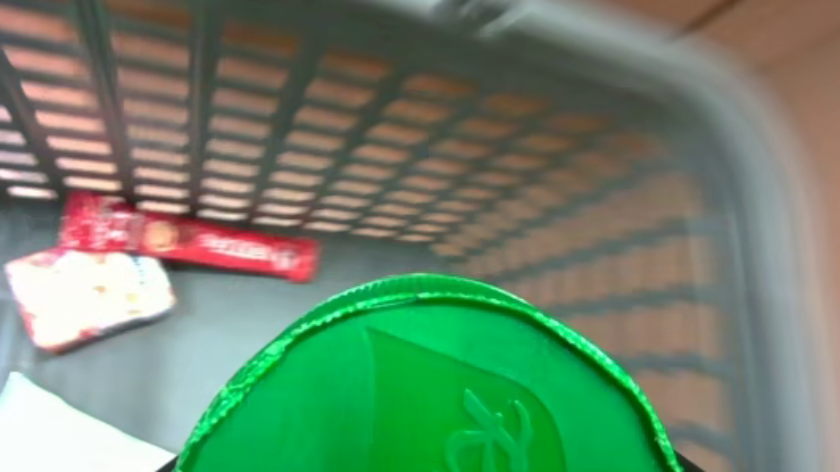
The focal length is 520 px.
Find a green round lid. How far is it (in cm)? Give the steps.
Position in the image: (431, 429)
Opposite edges: (204, 416), (655, 416)
Size in pixels = 655 − 204 = 451 px
Physical size ≈ 5.8 cm
Depth = focal length × physical size / size in pixels = 520 × 5.8 / 451 = 6.7 cm
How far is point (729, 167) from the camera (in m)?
0.230
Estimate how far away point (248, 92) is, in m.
0.217
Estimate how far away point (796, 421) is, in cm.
21.4
